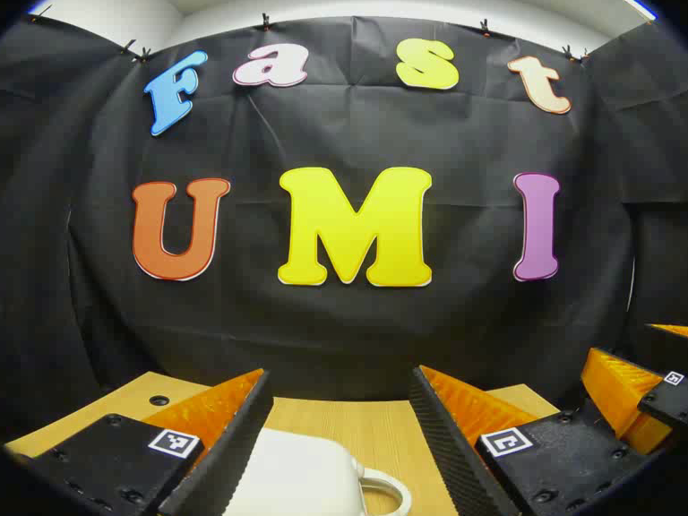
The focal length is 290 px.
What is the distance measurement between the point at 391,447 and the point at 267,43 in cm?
121.3

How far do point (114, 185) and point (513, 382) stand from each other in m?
1.269

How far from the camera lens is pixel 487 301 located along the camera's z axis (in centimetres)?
59.3

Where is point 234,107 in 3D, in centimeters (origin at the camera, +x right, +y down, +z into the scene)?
(-28.8, -44.0, 60.4)

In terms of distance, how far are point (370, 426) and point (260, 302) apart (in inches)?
15.41

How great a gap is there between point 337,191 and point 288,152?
15.6 centimetres

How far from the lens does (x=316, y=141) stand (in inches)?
23.49

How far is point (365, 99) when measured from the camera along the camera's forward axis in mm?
597

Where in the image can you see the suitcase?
[305,493]

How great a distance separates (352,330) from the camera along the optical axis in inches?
23.44

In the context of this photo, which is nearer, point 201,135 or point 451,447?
point 451,447

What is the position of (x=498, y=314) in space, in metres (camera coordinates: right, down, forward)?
(0.366, 0.156, 0.594)

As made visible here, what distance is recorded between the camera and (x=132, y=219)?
1.981ft

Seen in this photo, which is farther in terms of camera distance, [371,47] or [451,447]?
[371,47]

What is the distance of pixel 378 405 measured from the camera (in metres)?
0.592

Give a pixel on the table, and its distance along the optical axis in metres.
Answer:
(386,431), 0.485 metres

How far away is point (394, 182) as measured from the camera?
1.945 ft

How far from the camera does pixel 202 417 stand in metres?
0.083
